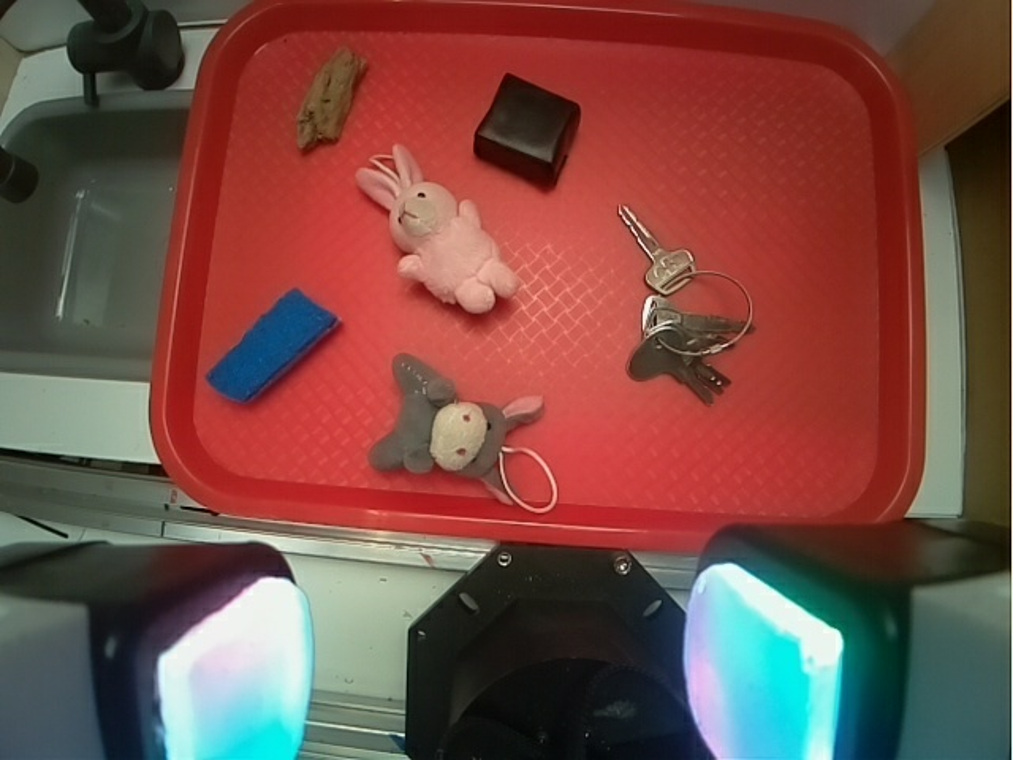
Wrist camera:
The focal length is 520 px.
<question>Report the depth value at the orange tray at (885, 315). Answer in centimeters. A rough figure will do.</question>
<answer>Estimated at 28 centimeters.</answer>
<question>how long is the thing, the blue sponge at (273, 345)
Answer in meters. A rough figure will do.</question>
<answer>Estimated 0.07 meters.</answer>
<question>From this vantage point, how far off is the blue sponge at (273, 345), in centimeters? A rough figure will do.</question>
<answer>Depth: 27 centimeters.</answer>
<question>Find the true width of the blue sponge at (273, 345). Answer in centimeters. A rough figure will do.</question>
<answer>My estimate is 3 centimeters.</answer>
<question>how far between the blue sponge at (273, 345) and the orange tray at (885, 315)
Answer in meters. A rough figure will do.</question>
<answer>About 0.33 meters, straight-line.</answer>
